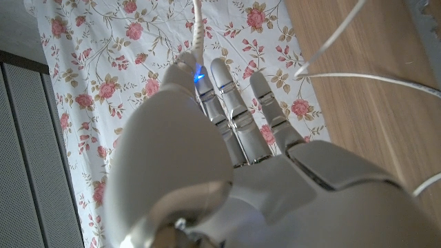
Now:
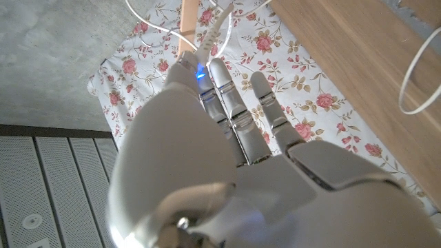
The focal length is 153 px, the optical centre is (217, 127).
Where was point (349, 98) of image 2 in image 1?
[325, 112]
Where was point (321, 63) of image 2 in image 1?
[309, 65]
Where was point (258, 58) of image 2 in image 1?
[245, 35]
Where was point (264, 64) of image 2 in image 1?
[249, 45]
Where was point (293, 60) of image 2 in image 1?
[281, 50]
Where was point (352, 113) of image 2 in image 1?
[322, 129]
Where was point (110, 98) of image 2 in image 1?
[52, 26]
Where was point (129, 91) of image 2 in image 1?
[79, 24]
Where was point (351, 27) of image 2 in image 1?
[353, 27]
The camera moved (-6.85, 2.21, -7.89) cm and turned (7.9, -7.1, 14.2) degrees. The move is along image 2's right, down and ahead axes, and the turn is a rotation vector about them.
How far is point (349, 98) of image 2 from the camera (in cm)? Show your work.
In image 1: (325, 112)
Lens distortion: small
Corrected for the turn = (325, 112) rotated by (-7.9, 7.1, -14.2) degrees = (349, 102)
Parallax in y = 102 - 98 = 4 px, too small to triangulate
Depth by eye ≈ 47.1 cm
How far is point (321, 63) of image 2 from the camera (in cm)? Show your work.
In image 1: (309, 65)
Lens distortion: small, but non-square pixels can throw off triangulation
Depth by eye ≈ 49.8 cm
